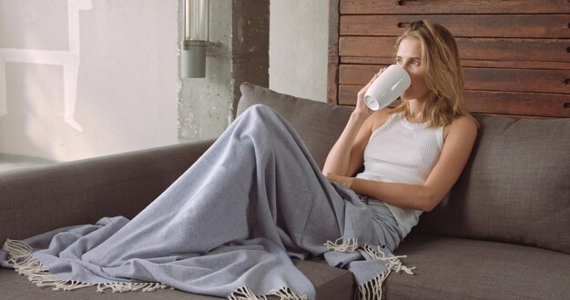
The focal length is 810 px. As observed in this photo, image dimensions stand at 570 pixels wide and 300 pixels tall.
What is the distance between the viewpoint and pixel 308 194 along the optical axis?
2102 millimetres

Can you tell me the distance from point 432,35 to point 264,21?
180 cm

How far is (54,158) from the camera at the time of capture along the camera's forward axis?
6.18m

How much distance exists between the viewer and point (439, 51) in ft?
7.77

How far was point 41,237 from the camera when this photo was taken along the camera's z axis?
2.09m

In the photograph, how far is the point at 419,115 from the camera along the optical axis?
2445 mm

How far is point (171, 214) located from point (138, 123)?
380 cm

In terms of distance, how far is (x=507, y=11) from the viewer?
11.6 ft

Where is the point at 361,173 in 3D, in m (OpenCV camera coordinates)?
(0.23, 0.07, 2.44)

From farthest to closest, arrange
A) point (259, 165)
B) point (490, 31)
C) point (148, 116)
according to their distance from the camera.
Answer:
1. point (148, 116)
2. point (490, 31)
3. point (259, 165)

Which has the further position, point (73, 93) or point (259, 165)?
point (73, 93)

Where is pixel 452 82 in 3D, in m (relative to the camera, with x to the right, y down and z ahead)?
(0.49, -0.20, 2.38)

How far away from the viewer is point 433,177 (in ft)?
7.34

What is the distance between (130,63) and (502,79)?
9.56 feet

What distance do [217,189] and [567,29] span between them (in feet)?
6.85

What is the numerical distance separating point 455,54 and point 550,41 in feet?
4.05

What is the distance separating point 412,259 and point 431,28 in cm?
71

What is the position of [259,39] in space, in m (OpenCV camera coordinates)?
(-0.13, -0.55, 4.02)

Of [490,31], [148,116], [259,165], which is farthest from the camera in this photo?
[148,116]

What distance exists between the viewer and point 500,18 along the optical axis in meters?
3.55

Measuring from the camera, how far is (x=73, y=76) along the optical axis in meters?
5.94

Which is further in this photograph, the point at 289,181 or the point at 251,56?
the point at 251,56

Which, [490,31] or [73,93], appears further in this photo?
[73,93]
